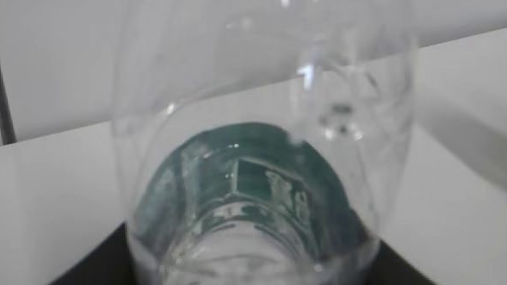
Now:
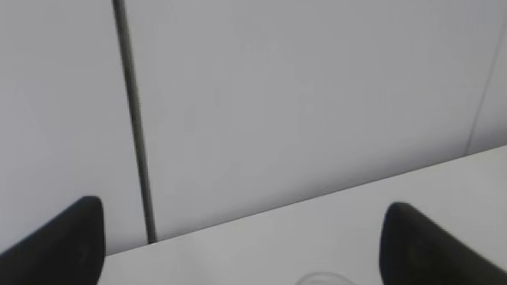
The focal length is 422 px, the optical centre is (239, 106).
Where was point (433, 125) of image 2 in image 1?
[350, 26]
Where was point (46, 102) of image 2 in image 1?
out of view
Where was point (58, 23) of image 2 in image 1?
out of view
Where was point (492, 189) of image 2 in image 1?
[404, 92]
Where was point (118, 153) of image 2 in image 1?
out of view
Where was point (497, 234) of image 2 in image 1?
[408, 131]
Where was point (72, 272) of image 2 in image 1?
on the gripper
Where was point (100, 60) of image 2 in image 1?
out of view
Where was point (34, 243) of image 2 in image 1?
on the gripper
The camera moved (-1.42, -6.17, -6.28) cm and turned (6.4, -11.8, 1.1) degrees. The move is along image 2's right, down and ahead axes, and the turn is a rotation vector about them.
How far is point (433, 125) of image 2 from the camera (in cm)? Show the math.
Match in image 1: (350, 26)
Lens distortion: small
Corrected for the turn = (350, 26) rotated by (-6.4, 11.8, -1.1) degrees = (446, 67)
Parallax in y = 67 − 125 = -58 px
Pixels from centre = 67 − 106 = -39 px
Depth = (focal length × move down − pixels from centre × move ahead) ÷ parallax = (422 × (-6.17) − (-39) × (-6.28)) ÷ (-58) = (-2603.74 − 244.92) ÷ (-58) = -2848.66 ÷ (-58) = 49.1 cm
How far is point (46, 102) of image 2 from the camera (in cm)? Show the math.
Match in image 1: out of view, so can't triangulate
Depth ≈ 29.4 cm
